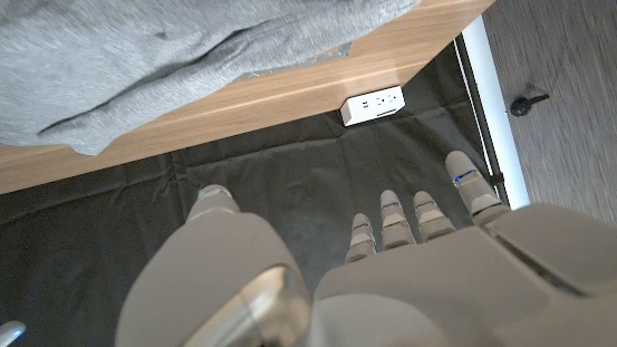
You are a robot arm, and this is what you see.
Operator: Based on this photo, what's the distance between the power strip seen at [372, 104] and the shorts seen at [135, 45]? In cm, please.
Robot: approx. 47.4 cm
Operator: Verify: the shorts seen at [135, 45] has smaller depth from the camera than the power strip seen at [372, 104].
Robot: yes
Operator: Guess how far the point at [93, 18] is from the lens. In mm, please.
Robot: approx. 169 mm
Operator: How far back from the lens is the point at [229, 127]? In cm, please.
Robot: approx. 56.1 cm
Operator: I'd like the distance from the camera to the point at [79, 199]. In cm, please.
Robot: approx. 57.3 cm
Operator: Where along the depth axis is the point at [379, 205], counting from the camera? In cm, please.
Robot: approx. 62.2 cm
